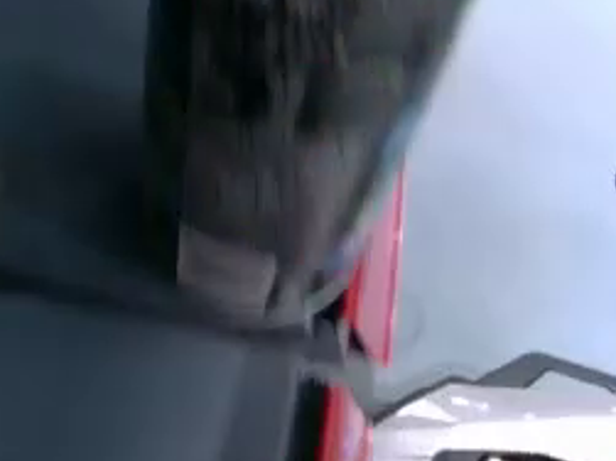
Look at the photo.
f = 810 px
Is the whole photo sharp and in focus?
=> No, much is blurry
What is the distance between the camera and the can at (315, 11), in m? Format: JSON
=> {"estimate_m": 0.126}
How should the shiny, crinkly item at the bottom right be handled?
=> Gently, without squeezing hard
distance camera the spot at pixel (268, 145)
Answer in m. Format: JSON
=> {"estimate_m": 0.156}
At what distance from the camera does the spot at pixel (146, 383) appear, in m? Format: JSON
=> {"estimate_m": 0.220}
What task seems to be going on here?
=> The gripper may be moving among some items, but the blur makes the exact task unclear.
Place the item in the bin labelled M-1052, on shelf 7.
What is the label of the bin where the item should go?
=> M-1052
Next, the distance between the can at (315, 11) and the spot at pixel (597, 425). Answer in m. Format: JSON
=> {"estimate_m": 0.980}
